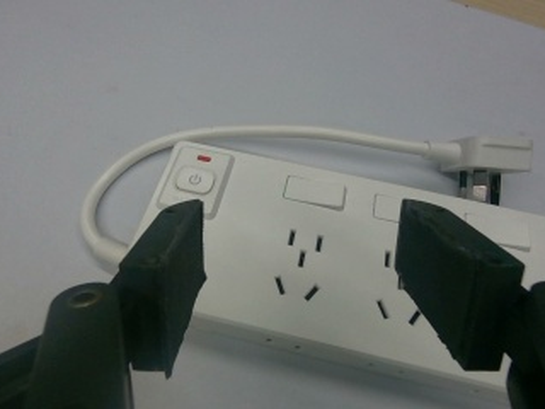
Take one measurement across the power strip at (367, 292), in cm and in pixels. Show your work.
Actual size: about 8.7 cm
Opposite edges: (352, 365), (391, 185)
Size in the image = sqrt((391 - 352)^2 + (365 - 185)^2) = 184 px
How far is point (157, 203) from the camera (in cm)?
17.7
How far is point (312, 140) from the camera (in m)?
0.231
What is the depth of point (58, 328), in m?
0.060
